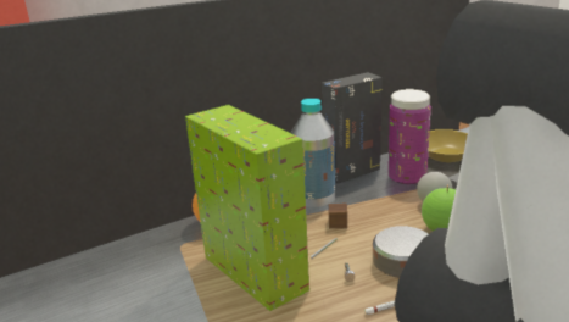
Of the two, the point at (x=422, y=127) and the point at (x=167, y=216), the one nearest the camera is the point at (x=422, y=127).
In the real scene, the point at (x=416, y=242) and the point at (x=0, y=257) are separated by 78.2 centimetres, point to point.
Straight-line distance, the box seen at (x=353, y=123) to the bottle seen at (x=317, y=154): 12.0 centimetres.
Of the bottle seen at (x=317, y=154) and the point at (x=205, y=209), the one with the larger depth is the bottle seen at (x=317, y=154).
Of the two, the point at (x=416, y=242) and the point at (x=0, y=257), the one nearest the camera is the point at (x=416, y=242).
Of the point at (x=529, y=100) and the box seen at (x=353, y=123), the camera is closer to the point at (x=529, y=100).
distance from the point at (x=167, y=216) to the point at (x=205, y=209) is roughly 51.1 centimetres
